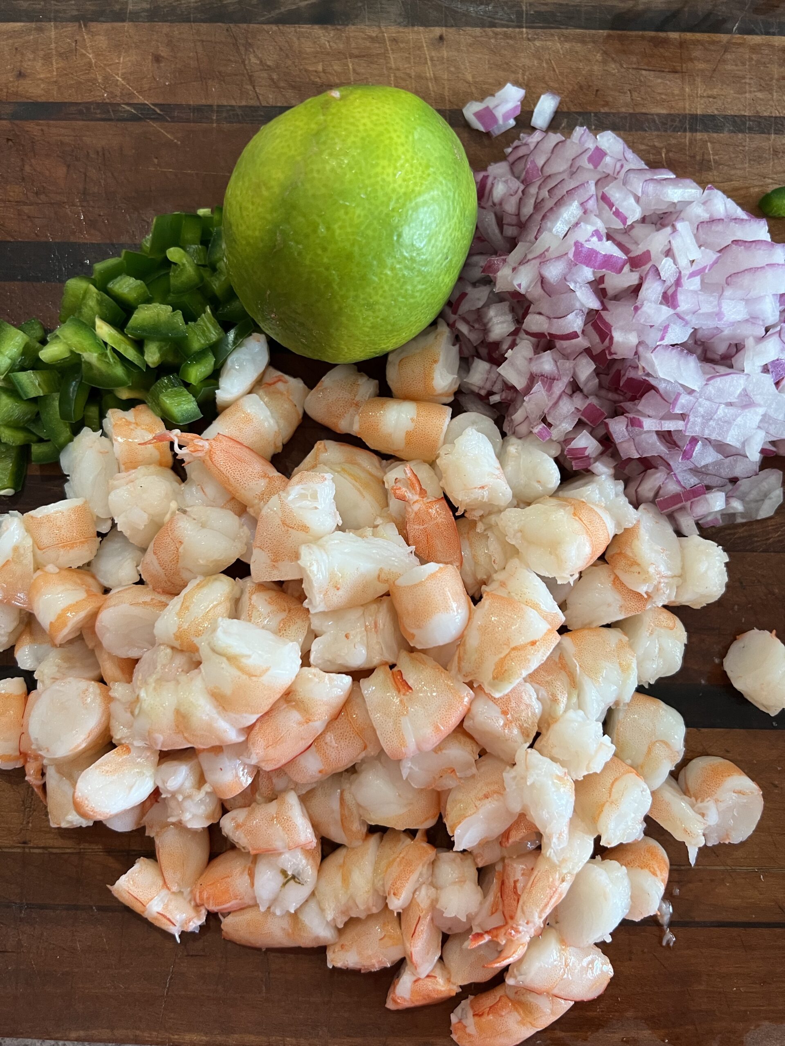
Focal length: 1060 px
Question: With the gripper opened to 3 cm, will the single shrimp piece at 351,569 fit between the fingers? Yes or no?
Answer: Yes

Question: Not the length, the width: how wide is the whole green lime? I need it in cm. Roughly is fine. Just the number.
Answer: 6

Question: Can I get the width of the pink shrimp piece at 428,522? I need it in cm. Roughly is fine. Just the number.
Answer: 1

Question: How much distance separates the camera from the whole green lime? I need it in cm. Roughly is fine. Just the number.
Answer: 21

